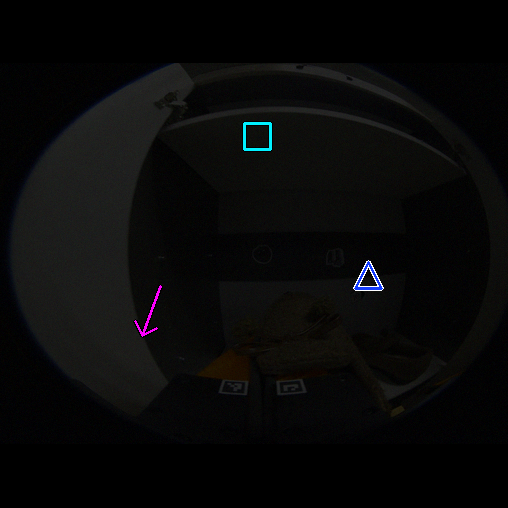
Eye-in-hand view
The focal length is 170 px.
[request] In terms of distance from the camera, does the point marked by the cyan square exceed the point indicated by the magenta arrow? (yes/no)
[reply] yes
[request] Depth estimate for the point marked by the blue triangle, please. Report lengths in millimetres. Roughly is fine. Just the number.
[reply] 336
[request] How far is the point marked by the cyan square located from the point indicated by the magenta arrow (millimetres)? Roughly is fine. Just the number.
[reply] 285
